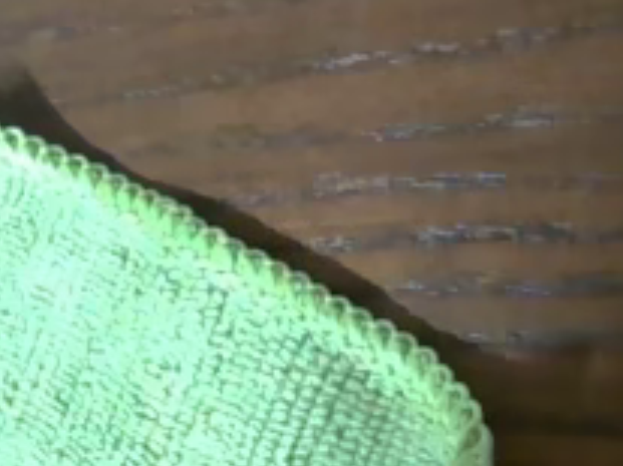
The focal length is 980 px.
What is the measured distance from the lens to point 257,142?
0.111 m

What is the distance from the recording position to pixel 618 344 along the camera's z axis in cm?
9.2

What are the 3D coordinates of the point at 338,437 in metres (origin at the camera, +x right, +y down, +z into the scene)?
(0.003, 0.021, 0.100)

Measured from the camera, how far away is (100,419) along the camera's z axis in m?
0.112

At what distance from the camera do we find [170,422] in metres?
0.108

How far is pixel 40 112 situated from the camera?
12.5 centimetres

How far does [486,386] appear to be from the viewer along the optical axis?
9.7cm

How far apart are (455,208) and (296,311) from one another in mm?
20

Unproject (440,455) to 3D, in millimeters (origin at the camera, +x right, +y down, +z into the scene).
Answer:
(13, 22, 97)

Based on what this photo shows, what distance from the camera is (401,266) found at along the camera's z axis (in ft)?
0.335

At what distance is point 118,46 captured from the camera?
12.0 centimetres

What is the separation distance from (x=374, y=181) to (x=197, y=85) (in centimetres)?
2.5

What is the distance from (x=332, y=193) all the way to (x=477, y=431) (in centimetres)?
3.0

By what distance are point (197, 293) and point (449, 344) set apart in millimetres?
28

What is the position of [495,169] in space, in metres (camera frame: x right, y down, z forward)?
(0.019, -0.006, 0.098)

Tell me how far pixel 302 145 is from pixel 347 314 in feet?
0.065

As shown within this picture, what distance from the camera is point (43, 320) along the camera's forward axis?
11.6 cm
